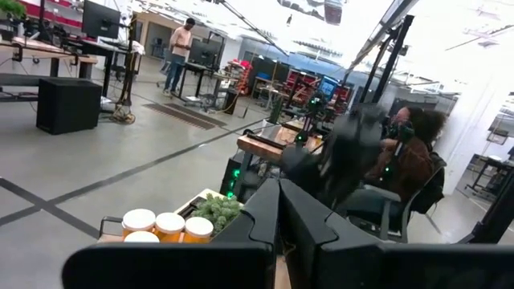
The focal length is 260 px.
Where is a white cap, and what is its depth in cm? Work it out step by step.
Location: (198, 225)
Endpoints: (185, 227), (213, 227)
Size in the image = 213 − 185 = 28 px
True size ≈ 4.3 cm
Depth = focal length × true size ÷ size in the image = 260 × 4.3 ÷ 28 = 39.9 cm
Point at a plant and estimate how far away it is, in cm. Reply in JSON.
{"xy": [218, 209], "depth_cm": 63.7}
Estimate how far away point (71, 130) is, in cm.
306.5
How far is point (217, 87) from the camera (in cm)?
565.8
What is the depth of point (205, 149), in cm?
377.6
